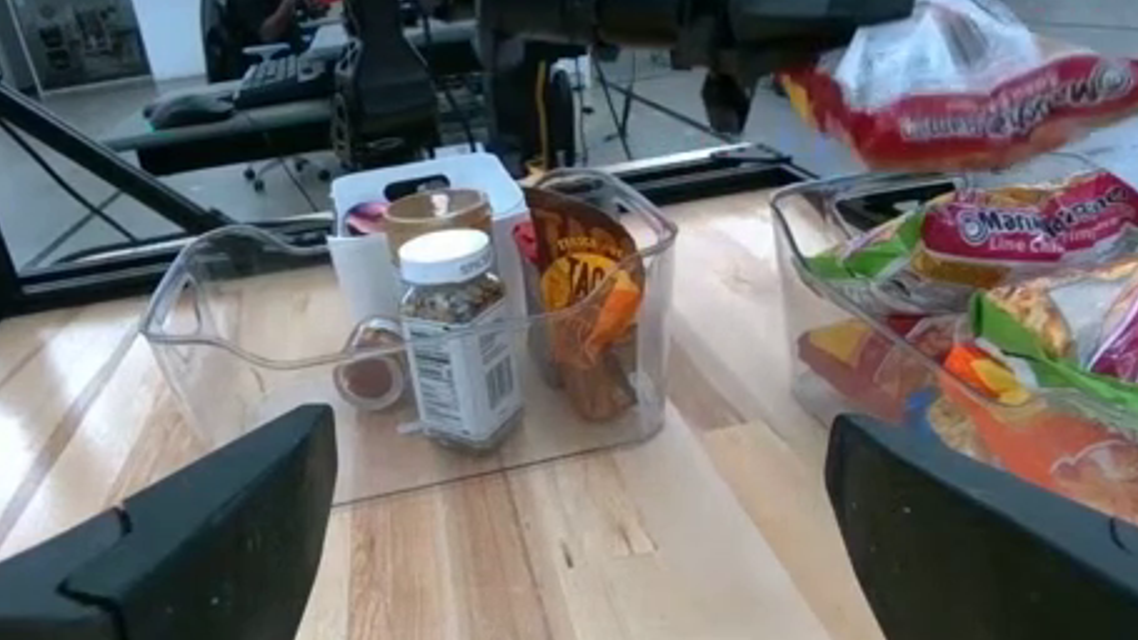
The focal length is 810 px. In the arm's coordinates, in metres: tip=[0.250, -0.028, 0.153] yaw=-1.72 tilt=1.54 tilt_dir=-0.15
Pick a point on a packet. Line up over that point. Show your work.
Packet: at (974, 91)
Going straight down, the gripper lands: below the image
Error right in the image ≈ 0.170 m
Error up in the image ≈ 0.228 m
Image right, in the arm's axes = (cos(yaw), sin(yaw)) = (cos(-1.72), sin(-1.72)) = (-0.149, -0.989)
Image up, in the arm's axes = (-sin(yaw), cos(yaw)) = (0.989, -0.149)
Move = error right * image right + error up * image up = 0.170 * (-0.149, -0.989) + 0.228 * (0.989, -0.149) = (0.200, -0.202) m
New position = tip + move = (0.250, -0.028) + (0.200, -0.202) = (0.450, -0.230) m
Distance to move = sqrt(0.200^2 + (-0.202)^2) = 0.284 m
Already lined up (within 0.02 m)? 0.284 >= 0.02, so no
